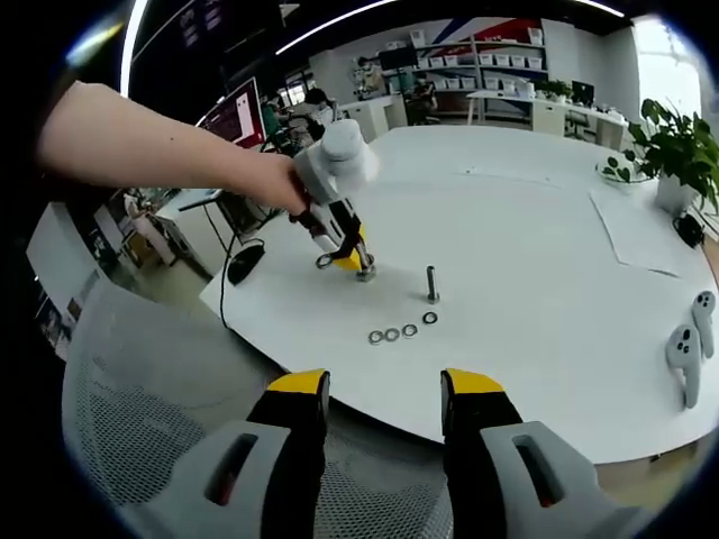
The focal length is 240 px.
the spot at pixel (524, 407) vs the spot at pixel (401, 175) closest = spot at pixel (524, 407)
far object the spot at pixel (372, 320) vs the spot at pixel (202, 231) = spot at pixel (202, 231)
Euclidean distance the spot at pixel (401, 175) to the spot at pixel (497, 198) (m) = 0.279
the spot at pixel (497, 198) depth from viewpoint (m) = 0.454
